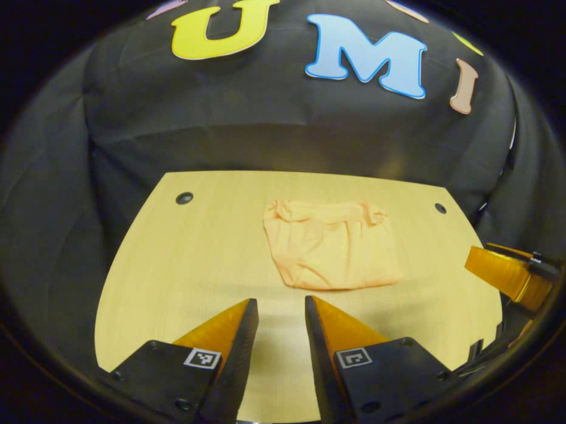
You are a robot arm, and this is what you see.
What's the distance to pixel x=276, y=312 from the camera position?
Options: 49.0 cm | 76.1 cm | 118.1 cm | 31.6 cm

31.6 cm

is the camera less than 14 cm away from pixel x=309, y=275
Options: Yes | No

No

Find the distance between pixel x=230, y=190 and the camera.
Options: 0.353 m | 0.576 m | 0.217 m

0.576 m

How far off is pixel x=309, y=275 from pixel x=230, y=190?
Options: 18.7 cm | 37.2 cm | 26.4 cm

37.2 cm

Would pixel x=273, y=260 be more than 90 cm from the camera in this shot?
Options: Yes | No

No

